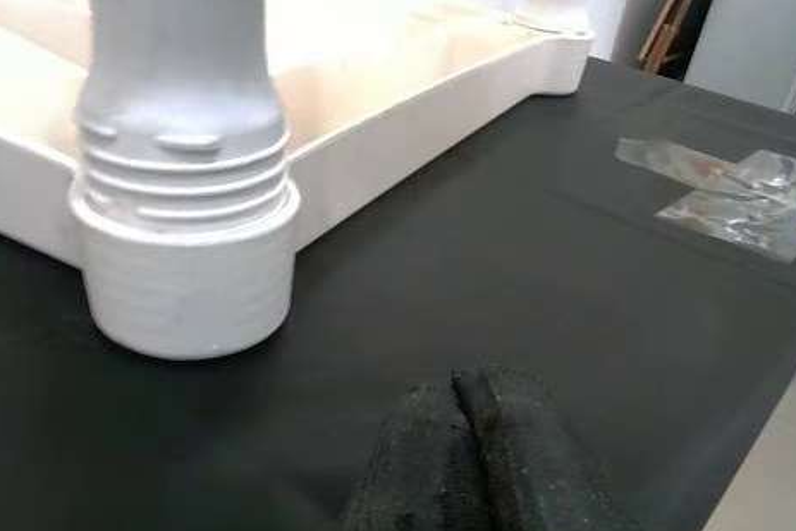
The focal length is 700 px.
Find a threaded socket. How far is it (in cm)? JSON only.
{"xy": [191, 296], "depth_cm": 20.6}
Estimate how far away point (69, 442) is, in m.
0.19
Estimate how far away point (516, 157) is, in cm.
41.2
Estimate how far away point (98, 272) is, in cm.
20.5
